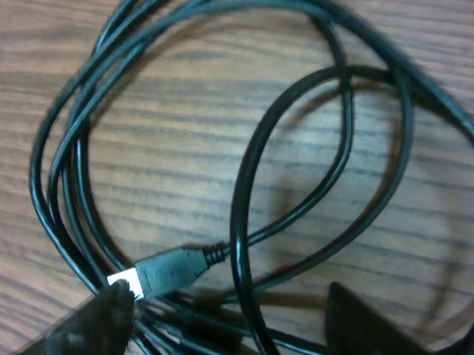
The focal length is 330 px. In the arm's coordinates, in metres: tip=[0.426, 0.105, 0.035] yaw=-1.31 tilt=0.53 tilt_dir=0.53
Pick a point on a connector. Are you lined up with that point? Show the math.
Connector: at (165, 273)
Where the gripper would land: (250, 268)
Gap right in the picture ≈ -0.035 m
Gap up in the picture ≈ -0.002 m
Picture right, in the arm's axes = (cos(yaw), sin(yaw)) = (cos(-1.31), sin(-1.31)) = (0.258, -0.966)
Picture up, in the arm's axes = (-sin(yaw), cos(yaw)) = (0.966, 0.258)
Move = gap right × picture right + gap up × picture up = -0.035 × (0.258, -0.966) + (-0.002) × (0.966, 0.258) = (-0.011, 0.033) m
New position = tip + move = (0.426, 0.105) + (-0.011, 0.033) = (0.415, 0.138) m
Distance to move = √((-0.011)² + 0.033²) = 0.035 m
Lined up (within 0.02 m)? 0.035 ≥ 0.02, so no
